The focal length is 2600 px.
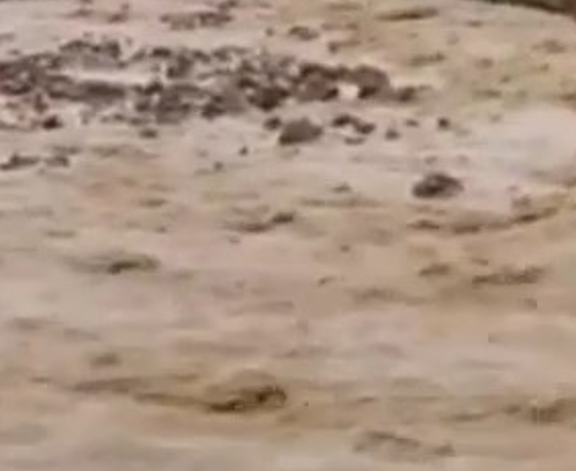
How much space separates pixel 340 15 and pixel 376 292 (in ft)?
43.5

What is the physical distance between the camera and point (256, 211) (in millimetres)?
10250

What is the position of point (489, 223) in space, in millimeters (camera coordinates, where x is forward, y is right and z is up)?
(9799, 752, 46)

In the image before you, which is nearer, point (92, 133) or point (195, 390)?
point (195, 390)

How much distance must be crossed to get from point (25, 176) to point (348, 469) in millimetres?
5651

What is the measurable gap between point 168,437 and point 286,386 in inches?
24.5

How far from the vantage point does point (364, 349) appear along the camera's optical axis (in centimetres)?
752

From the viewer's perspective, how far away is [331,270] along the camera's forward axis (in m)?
8.85

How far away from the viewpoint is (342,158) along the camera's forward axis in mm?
11762

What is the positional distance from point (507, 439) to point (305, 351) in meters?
1.21

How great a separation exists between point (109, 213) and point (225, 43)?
28.2 ft

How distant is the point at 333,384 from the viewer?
279 inches

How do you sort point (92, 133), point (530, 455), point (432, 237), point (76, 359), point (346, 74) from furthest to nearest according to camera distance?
1. point (346, 74)
2. point (92, 133)
3. point (432, 237)
4. point (76, 359)
5. point (530, 455)

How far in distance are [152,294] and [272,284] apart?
0.41 meters

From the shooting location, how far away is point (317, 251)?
9.25 metres

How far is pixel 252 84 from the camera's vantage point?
1493 centimetres

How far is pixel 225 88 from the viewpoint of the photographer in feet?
48.9

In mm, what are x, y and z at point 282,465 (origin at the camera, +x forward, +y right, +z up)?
(6185, -12, -547)

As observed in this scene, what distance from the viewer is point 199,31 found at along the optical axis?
20.3 m

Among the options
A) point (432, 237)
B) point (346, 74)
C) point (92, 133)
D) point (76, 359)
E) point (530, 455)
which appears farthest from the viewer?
point (346, 74)

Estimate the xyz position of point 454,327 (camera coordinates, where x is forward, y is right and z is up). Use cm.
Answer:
(781, 50, -27)

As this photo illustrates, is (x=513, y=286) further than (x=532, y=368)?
Yes

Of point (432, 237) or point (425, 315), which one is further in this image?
point (432, 237)
